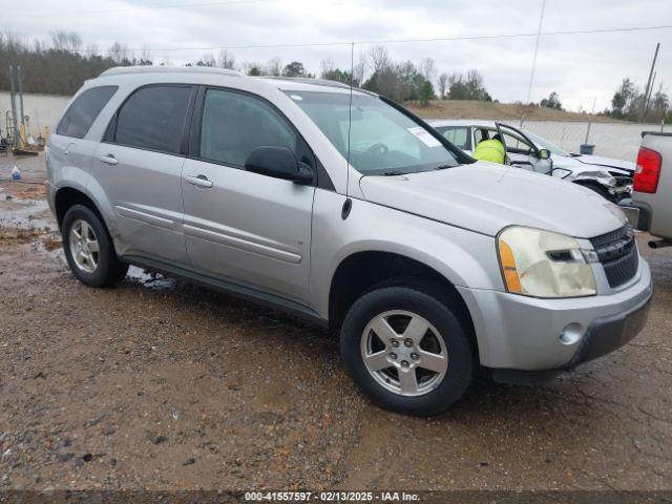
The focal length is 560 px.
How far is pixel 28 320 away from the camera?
167 inches

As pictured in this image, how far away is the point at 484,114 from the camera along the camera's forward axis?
31.8 meters

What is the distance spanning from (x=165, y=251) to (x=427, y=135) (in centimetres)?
212

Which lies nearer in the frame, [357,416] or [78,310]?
[357,416]

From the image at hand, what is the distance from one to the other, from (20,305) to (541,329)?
403cm

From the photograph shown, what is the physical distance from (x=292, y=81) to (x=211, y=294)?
1.99 meters

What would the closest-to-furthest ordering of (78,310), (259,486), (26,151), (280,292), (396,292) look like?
(259,486) < (396,292) < (280,292) < (78,310) < (26,151)

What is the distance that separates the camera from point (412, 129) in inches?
163

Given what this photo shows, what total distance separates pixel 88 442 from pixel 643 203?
4.76 m

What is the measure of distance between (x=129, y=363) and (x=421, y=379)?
6.08ft

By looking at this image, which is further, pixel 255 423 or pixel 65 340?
pixel 65 340

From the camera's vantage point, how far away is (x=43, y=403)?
3096 mm

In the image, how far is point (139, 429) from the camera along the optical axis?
9.45 feet

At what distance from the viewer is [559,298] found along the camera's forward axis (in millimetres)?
2615

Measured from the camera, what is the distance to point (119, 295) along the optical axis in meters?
4.82

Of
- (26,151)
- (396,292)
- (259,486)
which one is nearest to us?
(259,486)

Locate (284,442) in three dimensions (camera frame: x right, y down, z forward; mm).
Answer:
(-259, 951, 2812)

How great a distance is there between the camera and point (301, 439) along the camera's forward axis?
285 centimetres

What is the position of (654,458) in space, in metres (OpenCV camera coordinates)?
(1.56, 1.01, 2.77)

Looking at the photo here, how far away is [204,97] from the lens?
3.94 metres

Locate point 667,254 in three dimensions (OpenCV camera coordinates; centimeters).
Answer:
(410, 3, 698)

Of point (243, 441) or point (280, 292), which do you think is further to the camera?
point (280, 292)

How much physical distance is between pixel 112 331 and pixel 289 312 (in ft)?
4.75
